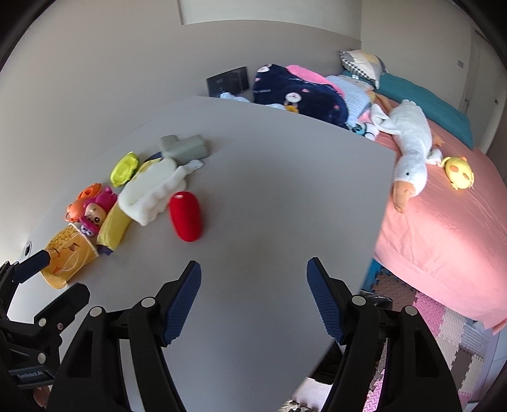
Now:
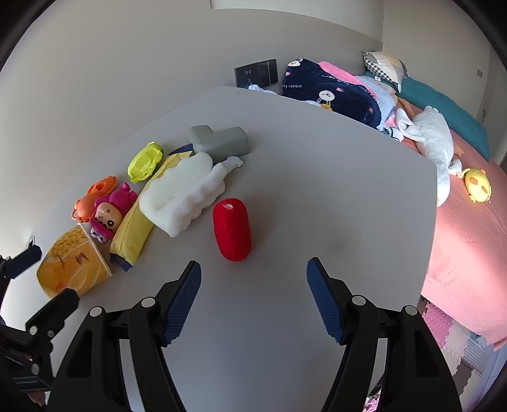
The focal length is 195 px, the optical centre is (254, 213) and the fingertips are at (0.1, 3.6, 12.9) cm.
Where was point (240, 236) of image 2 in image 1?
[189, 220]
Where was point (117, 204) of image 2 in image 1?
[102, 204]
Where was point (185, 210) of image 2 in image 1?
[151, 204]
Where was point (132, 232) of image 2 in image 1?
[114, 225]
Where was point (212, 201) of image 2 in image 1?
[171, 195]
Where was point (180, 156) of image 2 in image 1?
[151, 162]
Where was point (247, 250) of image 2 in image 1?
[199, 232]
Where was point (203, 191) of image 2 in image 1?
[165, 188]
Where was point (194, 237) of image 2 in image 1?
[160, 225]
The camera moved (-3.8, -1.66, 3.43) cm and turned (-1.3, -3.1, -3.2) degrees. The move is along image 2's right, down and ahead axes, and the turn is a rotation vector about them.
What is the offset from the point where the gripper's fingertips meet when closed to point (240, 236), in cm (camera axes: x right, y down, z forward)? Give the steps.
Match in image 1: (189, 220)
Lens distortion: small
Without the rotation = (189, 220) rotated by (1.3, 3.1, 3.2) degrees = (200, 212)
Disparity in x = 200 - 240 = -40 px
Pixels from centre = 200 - 254 = -54 px
Depth = (focal length × move right - pixels from centre × move ahead) / disparity = (195 × (-3.8) - (-54) × 3.43) / (-40) = (-741 - (-185.22)) / (-40) = -555.78 / (-40) = 13.9 cm
Right of the camera = (x - centre x) × depth / focal length = (240 - 254) × 13.9 / 195 = -1.0 cm
Down from the camera = (y - centre y) × depth / focal length = (236 - 213) × 13.9 / 195 = 1.6 cm
Offset = (right, down, depth) - fingertips = (-1.0, 1.6, 13.9) - (0.1, 3.6, 12.9) = (-1.1, -2.0, 1.0) cm
Between the fingers? maybe
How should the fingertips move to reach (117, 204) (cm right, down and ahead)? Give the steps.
Match in image 1: (102, 204)
Lens distortion: too large to triangulate
Depth ≈ 16.1 cm
Right of the camera ≈ -13.8 cm
Down from the camera ≈ -1.0 cm
Offset = (right, down, depth) - fingertips = (-13.8, -1.0, 16.1) - (0.1, 3.6, 12.9) = (-13.9, -4.6, 3.2) cm
Between the fingers? no
